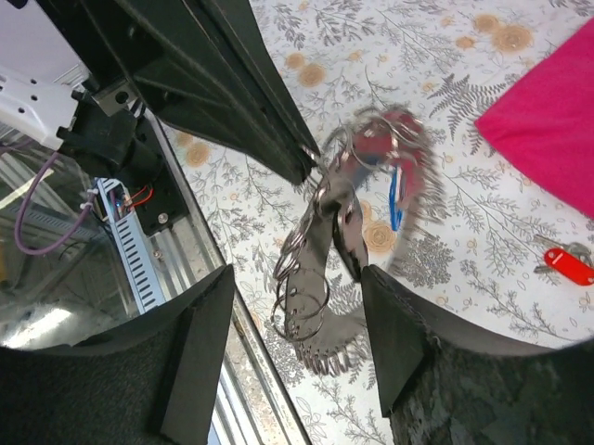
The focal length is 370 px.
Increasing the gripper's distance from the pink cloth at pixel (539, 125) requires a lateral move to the left.
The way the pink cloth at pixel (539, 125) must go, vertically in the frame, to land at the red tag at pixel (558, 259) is down.
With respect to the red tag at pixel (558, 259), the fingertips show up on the left side of the frame.
